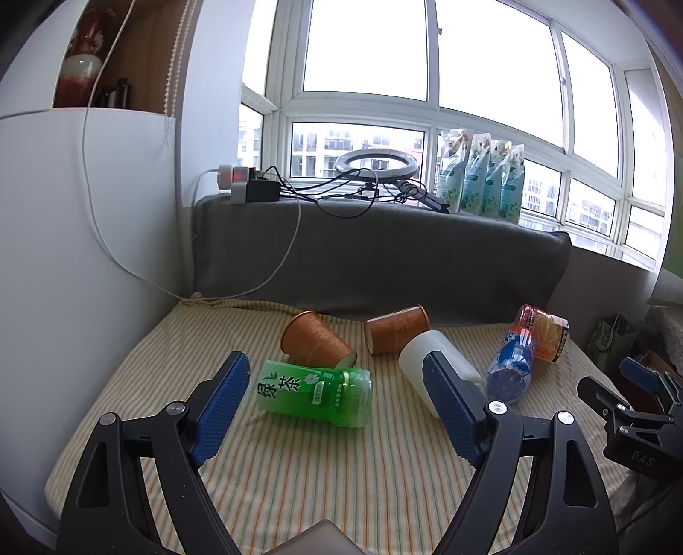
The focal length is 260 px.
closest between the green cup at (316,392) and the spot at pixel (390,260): the green cup at (316,392)
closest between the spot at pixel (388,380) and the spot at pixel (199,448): the spot at pixel (199,448)
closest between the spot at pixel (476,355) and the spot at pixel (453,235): the spot at pixel (476,355)
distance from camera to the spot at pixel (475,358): 0.369 m
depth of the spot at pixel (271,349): 0.378 m
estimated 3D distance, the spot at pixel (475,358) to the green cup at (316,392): 0.274 m
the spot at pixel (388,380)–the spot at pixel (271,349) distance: 0.176 m
